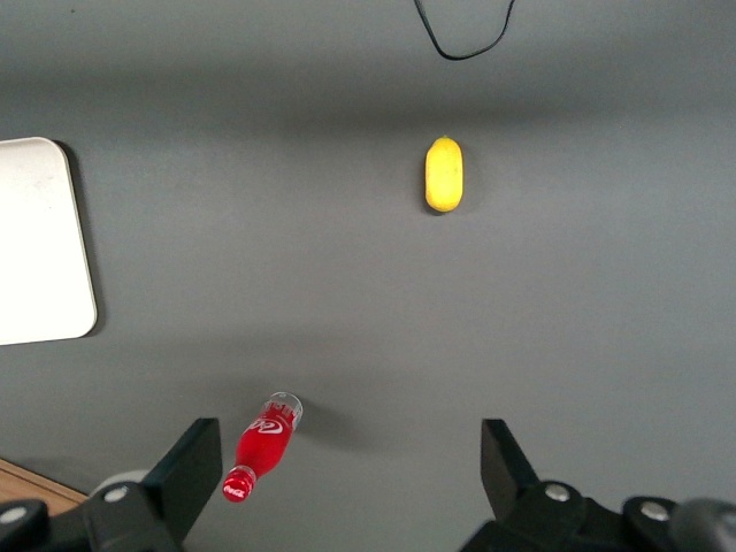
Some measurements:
distance camera the point at (257, 470)
Answer in metres.
=> roughly 0.471 m
Which sits further from the lens, the point at (244, 263) or the point at (488, 427)?
=> the point at (244, 263)
What is the depth value of the point at (454, 451) in metres?
=> roughly 0.612 m
Need depth of the point at (83, 278) from the camera. Answer in metres.
=> roughly 0.585 m
